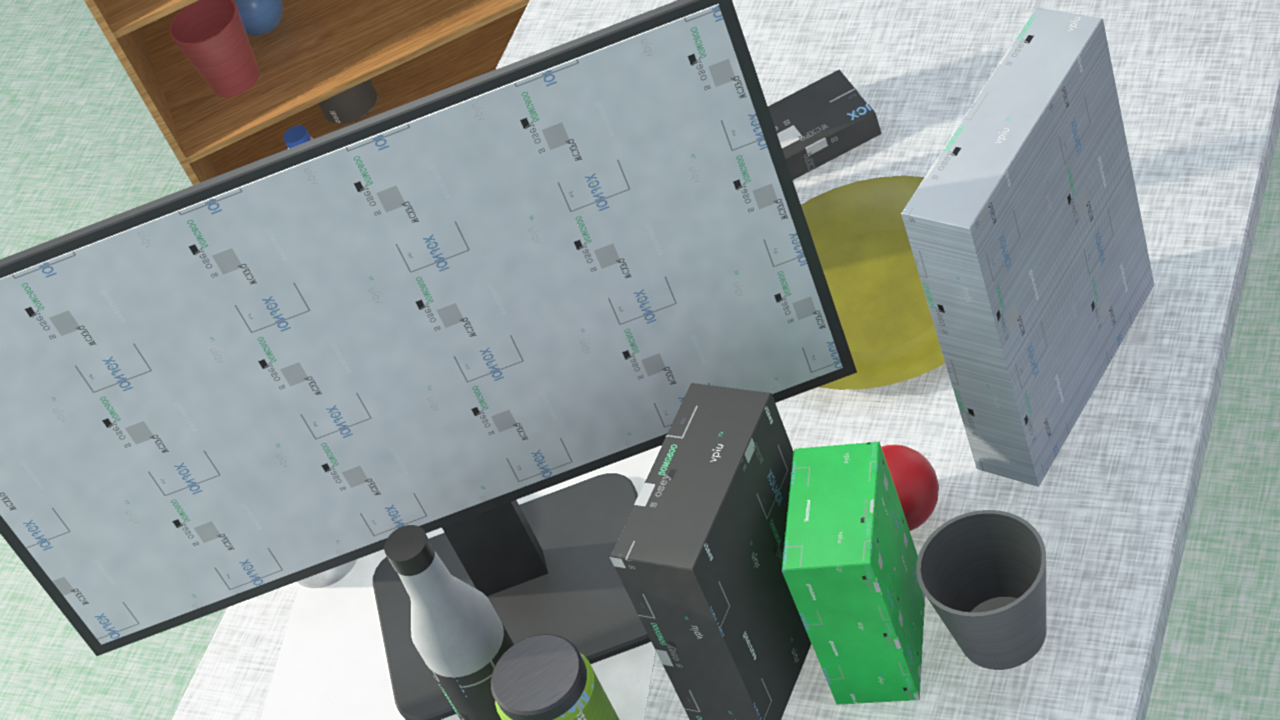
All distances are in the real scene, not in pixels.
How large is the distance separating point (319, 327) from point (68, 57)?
88.42 inches

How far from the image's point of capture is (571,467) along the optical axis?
5.782 feet

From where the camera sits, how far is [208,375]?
162.3 centimetres

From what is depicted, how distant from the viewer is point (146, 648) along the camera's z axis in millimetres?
2867

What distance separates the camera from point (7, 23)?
382.5cm

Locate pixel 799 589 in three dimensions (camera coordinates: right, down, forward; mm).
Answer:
(106, 152, 1610)

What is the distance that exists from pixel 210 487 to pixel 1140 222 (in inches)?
28.27

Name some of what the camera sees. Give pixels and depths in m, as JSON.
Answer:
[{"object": "cup", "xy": [985, 580], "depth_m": 1.718}]

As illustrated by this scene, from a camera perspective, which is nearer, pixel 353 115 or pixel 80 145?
pixel 353 115

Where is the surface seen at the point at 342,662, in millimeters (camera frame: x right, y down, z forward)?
(-229, 233, 1866)

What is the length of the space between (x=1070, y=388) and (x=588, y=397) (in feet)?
1.191

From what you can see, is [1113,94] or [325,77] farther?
[325,77]

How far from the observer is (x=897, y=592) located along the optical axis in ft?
5.428

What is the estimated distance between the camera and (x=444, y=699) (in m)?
1.801

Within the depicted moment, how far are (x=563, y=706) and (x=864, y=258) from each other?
53.6 cm

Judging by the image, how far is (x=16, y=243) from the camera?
11.313 feet

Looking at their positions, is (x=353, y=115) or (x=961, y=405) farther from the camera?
(x=353, y=115)

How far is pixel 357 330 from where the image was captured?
1.625 metres
